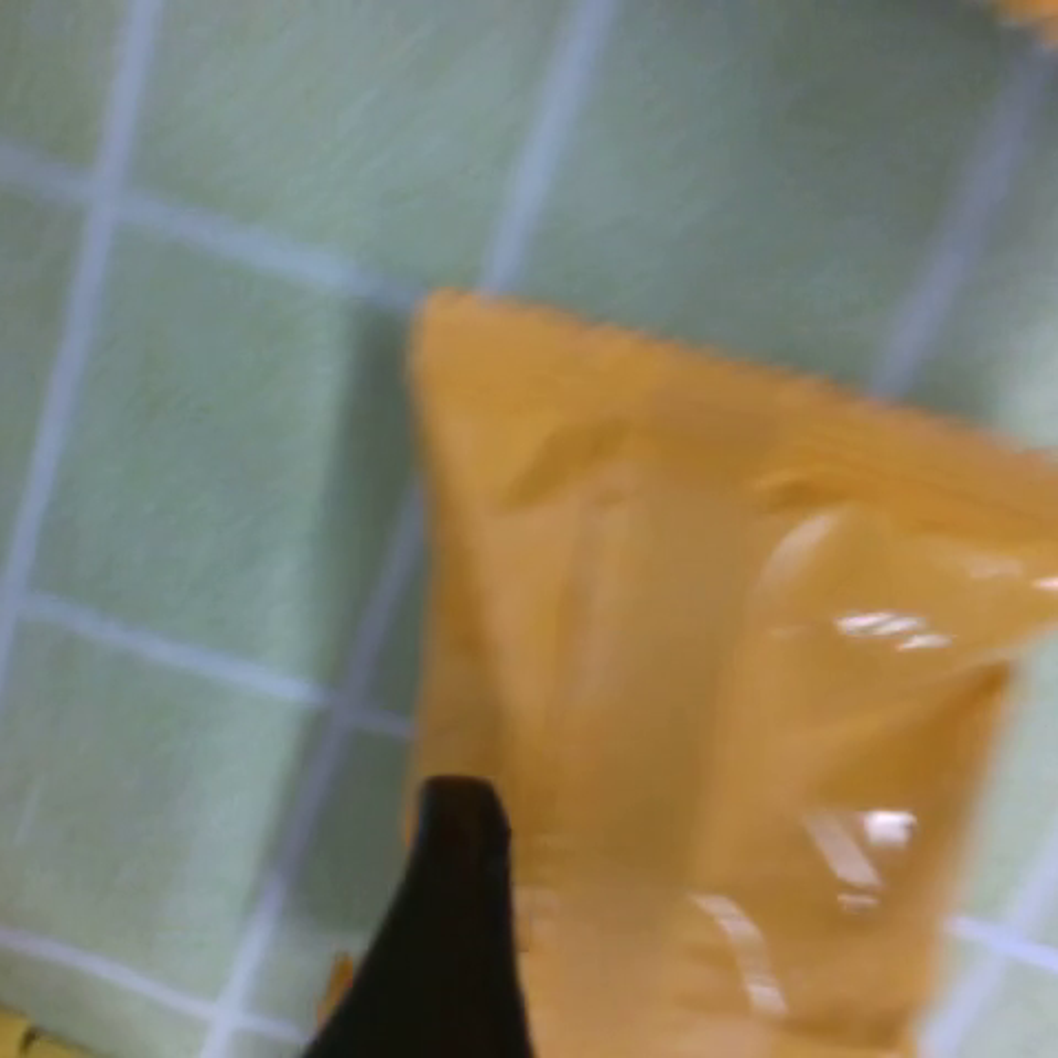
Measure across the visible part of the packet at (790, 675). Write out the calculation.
Physical size ≈ 6.3 cm
Endpoints: (426, 675), (1012, 675)
Size in pixels = 1012 - 426 = 586 px
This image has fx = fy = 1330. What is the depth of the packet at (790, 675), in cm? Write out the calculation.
Distance = focal length × physical size / size in pixels = 1330 × 6.3 / 586 = 14.3 cm
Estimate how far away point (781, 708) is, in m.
0.15
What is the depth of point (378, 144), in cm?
14.1
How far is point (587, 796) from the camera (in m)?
0.15
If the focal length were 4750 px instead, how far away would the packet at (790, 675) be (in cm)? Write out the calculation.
Distance = focal length × physical size / size in pixels = 4750 × 6.3 / 586 = 51.1 cm
